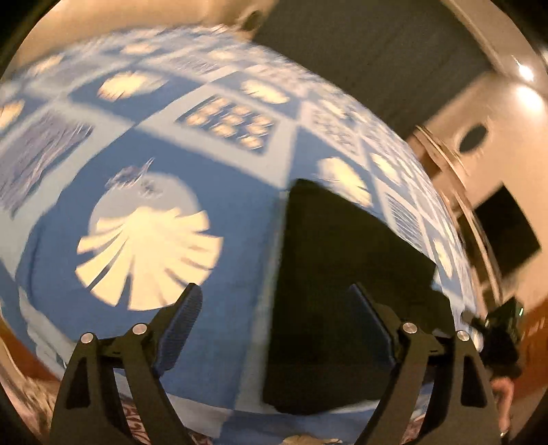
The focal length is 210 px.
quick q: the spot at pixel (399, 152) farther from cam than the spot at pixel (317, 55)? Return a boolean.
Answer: False
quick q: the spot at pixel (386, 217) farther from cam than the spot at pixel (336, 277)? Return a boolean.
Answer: True
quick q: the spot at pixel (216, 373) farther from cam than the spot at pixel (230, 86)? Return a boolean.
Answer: False
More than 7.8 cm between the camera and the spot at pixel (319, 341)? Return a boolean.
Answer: True
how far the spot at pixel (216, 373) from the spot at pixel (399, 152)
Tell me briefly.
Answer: Around 120.4 cm.
